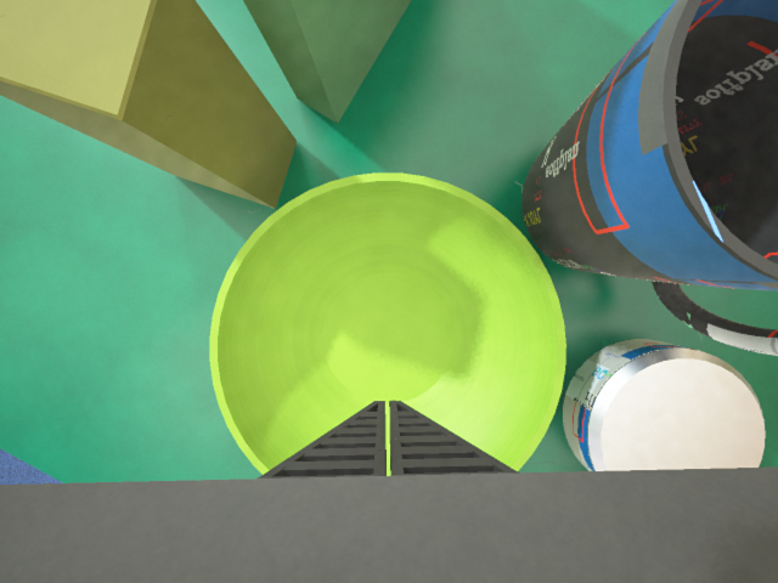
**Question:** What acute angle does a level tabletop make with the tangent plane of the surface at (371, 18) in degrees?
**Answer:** 90°

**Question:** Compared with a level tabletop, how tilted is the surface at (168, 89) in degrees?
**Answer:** 90°

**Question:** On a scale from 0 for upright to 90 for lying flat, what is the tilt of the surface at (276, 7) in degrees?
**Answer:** 0°

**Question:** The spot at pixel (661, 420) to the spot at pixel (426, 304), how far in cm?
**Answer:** 13 centimeters

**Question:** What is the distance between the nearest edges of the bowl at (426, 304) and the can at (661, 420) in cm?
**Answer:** 3 centimeters

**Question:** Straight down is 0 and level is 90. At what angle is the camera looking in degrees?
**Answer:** 2°

